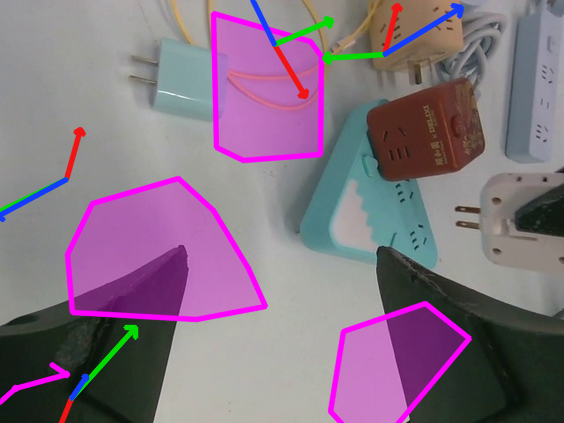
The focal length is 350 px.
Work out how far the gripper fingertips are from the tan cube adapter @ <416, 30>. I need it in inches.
~8.6 in.
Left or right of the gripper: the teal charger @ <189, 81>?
Left.
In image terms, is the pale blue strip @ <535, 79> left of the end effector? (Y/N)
N.
